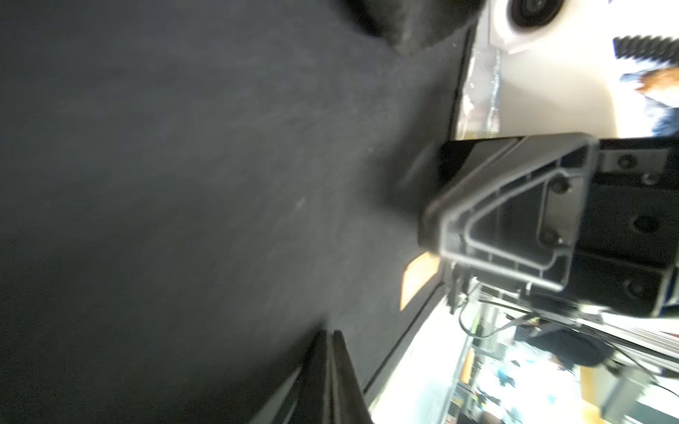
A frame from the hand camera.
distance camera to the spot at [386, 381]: 178 mm.
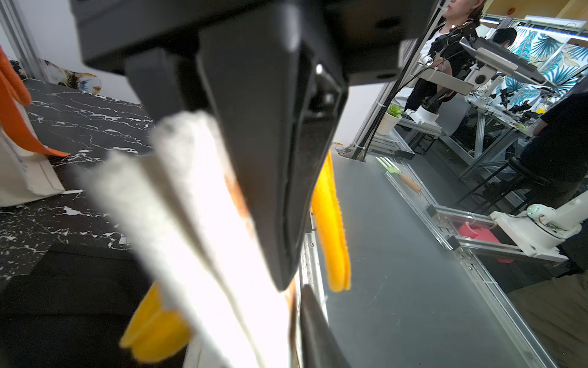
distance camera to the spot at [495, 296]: 507 mm.
